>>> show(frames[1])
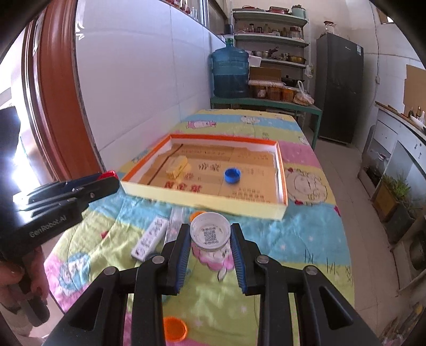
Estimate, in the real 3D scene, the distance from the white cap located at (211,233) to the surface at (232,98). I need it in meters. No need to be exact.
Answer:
About 1.14 metres apart.
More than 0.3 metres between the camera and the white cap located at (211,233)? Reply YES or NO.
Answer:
NO.
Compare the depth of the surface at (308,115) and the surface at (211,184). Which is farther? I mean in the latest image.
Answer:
The surface at (308,115) lies farther out.
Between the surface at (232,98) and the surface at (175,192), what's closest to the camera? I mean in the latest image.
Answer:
It's the surface at (175,192).
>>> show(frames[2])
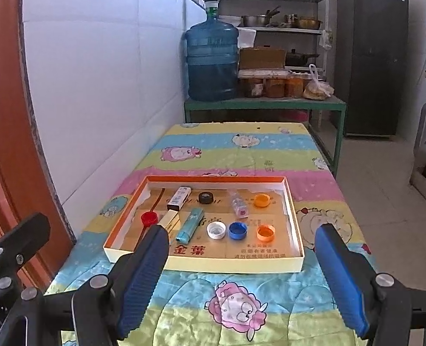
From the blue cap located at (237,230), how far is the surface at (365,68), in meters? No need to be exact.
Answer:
Looks like 2.08 metres.
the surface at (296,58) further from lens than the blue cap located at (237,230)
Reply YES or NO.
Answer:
YES.
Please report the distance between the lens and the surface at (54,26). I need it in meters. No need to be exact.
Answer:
About 0.32 metres.
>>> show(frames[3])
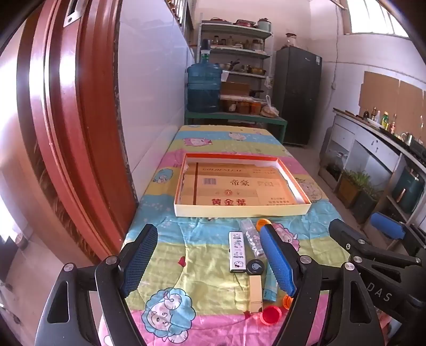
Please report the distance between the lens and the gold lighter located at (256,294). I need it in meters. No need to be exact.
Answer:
Close to 0.18 metres.
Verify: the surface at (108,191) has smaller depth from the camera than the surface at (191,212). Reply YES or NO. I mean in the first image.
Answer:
YES.
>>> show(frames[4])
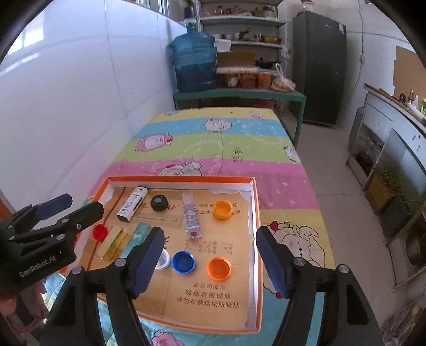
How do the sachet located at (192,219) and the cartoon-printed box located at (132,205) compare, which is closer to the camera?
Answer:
The sachet is nearer.
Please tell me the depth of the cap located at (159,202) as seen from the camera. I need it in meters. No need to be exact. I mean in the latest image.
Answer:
About 0.27 metres.
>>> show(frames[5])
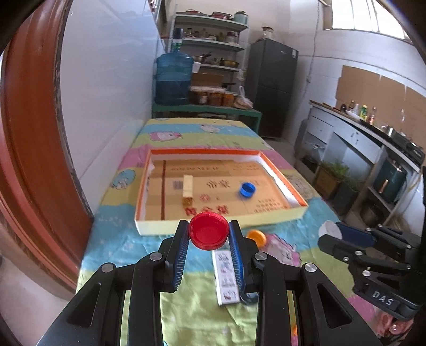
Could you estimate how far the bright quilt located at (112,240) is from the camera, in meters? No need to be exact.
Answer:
0.20 metres.
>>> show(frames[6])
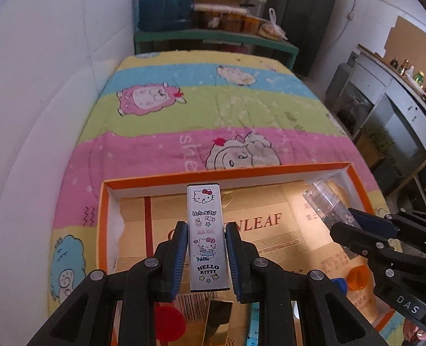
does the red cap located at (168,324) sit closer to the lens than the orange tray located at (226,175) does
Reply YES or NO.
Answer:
YES.
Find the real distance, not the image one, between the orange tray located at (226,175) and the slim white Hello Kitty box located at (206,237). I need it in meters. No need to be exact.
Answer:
Somewhere around 0.07 metres.
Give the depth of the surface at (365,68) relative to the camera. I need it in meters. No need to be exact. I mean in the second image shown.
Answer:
Somewhere near 1.79 metres.
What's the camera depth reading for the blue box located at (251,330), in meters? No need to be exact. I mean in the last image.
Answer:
0.10 metres, roughly.
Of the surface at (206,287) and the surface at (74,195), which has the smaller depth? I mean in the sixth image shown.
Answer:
The surface at (206,287) is the nearer one.
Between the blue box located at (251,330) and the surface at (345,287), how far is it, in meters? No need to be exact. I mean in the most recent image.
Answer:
The distance is about 0.11 metres.
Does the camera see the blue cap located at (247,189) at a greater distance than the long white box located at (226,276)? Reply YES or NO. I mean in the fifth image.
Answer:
YES.
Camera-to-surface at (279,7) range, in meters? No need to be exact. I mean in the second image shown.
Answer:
Estimated at 2.02 metres.
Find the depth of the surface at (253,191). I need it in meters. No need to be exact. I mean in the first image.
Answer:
Depth: 0.29 metres.
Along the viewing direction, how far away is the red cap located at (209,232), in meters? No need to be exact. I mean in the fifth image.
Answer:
Roughly 0.12 metres from the viewpoint.
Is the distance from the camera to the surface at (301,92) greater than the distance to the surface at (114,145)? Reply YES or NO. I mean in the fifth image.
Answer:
YES.
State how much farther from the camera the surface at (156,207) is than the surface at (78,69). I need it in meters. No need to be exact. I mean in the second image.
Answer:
By about 0.09 metres.
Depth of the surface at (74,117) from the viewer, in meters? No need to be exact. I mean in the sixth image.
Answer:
About 0.21 metres.
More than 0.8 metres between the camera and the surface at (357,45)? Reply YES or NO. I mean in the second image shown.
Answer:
YES.
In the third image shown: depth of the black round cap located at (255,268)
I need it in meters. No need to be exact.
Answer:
I'd say 0.23 metres.
